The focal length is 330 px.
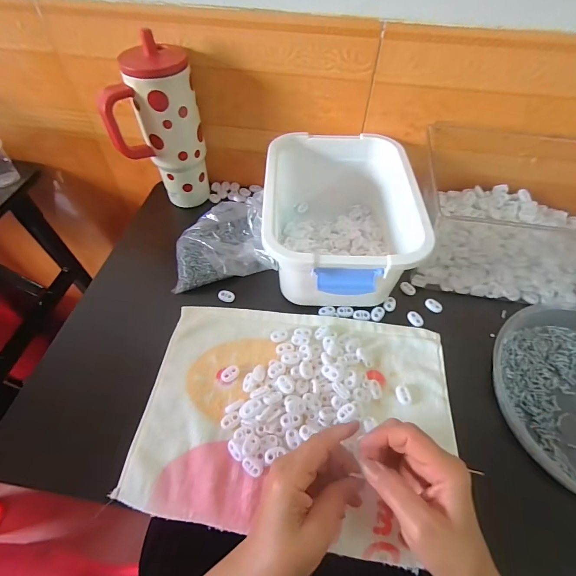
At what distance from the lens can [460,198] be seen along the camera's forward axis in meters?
0.51

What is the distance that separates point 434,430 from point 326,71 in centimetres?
46.4

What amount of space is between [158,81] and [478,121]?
436 mm

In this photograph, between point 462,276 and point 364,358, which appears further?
point 462,276

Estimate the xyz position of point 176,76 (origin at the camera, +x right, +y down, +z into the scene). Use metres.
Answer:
(-0.144, -0.271, 0.421)

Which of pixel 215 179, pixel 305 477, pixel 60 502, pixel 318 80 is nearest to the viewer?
pixel 305 477

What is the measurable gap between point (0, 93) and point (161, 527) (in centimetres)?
75.7

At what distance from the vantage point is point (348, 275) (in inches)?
14.62

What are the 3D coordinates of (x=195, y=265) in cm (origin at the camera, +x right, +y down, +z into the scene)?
(-12.8, -3.1, 45.1)

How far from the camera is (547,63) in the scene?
394 mm

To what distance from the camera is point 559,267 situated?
46.7cm

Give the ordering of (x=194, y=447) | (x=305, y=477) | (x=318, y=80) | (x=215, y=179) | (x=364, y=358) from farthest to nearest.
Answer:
(x=215, y=179) > (x=318, y=80) > (x=364, y=358) > (x=194, y=447) > (x=305, y=477)

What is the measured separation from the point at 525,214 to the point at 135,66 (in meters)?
0.58

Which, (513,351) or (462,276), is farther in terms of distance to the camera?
(462,276)

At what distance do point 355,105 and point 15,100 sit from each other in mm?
576

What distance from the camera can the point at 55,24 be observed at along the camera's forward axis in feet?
1.51

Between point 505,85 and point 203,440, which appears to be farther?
point 505,85

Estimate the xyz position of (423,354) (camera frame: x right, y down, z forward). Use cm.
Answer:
(16.8, 8.2, 40.4)

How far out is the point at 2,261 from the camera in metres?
0.96

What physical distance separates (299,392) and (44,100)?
0.62 meters

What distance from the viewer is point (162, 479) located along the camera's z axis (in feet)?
1.05

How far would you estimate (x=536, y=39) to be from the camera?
0.38 metres

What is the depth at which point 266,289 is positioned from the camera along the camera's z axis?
1.489ft
